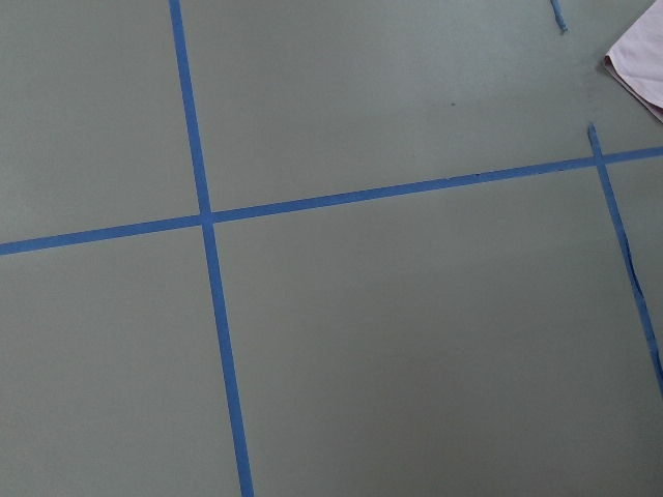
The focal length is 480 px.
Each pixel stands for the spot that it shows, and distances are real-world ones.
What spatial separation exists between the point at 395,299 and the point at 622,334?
229mm

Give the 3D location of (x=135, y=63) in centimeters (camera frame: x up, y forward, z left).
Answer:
(17.8, 45.6, 18.6)

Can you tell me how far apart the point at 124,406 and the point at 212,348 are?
0.278 feet

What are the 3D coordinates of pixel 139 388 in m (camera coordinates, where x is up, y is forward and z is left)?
(-0.116, 0.406, 0.162)

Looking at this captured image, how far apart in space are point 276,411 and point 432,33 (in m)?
0.406

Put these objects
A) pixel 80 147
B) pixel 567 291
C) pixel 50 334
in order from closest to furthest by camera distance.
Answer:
pixel 50 334 < pixel 80 147 < pixel 567 291

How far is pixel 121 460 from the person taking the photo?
0.395 m

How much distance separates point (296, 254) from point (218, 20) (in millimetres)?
246

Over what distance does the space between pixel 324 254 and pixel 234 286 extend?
0.087m

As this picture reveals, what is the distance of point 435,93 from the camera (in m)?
0.490

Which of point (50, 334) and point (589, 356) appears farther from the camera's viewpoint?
point (589, 356)

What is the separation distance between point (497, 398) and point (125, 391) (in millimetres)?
328

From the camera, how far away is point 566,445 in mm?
444

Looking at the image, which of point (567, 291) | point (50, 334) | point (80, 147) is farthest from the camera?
point (567, 291)

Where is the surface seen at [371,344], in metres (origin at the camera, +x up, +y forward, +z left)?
(-0.084, 0.438, -0.036)

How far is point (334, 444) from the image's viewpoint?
41.8 cm

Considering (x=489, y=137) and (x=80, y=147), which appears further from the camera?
(x=489, y=137)

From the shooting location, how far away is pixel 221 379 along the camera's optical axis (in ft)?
1.364

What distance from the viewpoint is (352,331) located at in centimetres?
43.8

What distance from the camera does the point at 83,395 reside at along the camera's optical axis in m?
0.400

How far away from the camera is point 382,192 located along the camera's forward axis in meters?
0.465

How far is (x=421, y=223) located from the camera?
46.4 cm
